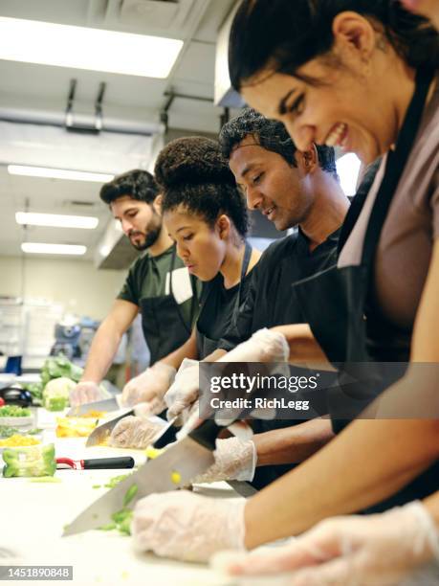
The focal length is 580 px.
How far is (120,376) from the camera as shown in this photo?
8594 millimetres

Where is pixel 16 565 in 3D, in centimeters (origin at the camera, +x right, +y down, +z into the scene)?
(-29, 39, 82)

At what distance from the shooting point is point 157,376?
6.10 ft

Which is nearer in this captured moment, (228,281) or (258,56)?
(258,56)

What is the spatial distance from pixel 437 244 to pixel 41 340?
6.26 metres

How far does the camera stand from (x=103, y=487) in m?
1.26

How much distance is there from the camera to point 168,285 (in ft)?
9.17

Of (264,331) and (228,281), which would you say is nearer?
(264,331)

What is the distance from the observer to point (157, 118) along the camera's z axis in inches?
183

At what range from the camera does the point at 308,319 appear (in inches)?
40.7

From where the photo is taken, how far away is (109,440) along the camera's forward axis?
176 cm

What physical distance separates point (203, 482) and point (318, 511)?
22.0 inches

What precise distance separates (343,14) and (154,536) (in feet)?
2.44

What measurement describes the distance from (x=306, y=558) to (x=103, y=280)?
38.2ft

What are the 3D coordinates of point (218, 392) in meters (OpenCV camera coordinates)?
(0.00, 0.17, 1.01)

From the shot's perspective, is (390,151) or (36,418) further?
(36,418)

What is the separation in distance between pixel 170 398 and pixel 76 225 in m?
7.21

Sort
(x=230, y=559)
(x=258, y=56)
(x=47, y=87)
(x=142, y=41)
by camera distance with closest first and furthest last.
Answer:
(x=230, y=559) < (x=258, y=56) < (x=142, y=41) < (x=47, y=87)

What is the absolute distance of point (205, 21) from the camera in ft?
10.5

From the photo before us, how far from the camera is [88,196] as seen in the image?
6496 millimetres

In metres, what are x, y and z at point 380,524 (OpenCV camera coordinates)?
(0.16, 0.22, 0.56)

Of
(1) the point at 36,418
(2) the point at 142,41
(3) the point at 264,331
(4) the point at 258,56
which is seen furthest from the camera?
(2) the point at 142,41

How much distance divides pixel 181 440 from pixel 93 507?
186 mm
